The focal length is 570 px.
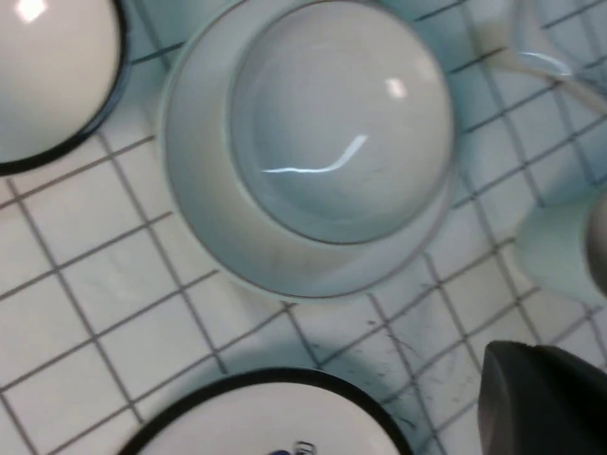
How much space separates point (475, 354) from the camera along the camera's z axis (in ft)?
1.151

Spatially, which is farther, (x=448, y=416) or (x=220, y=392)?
(x=448, y=416)

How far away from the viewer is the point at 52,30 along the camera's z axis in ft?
0.844

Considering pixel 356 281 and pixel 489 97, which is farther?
pixel 489 97

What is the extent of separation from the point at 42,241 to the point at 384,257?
0.176m

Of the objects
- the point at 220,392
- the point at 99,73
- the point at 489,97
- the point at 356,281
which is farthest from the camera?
the point at 489,97

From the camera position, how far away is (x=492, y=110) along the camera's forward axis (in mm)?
353

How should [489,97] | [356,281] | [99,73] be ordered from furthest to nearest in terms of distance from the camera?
[489,97] → [356,281] → [99,73]

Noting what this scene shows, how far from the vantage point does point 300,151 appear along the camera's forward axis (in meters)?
0.306

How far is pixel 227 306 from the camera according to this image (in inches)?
11.92

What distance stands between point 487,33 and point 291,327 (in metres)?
0.213

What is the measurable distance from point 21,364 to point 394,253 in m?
0.198

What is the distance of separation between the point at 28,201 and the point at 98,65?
2.95 inches

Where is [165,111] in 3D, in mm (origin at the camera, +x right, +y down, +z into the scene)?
(-67, -56, 278)

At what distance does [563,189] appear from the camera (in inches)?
14.62

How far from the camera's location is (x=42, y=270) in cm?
27.5

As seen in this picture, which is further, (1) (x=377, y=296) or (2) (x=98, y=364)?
(1) (x=377, y=296)

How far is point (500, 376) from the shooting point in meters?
0.102

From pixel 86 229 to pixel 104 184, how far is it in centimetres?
2.3

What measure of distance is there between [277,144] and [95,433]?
17.1 centimetres

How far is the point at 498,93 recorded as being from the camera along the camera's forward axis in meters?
0.354

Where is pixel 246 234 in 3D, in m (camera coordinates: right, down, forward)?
(-0.029, 0.003, 0.294)

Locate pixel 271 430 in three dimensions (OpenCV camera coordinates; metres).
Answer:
(-0.017, 0.107, 0.300)
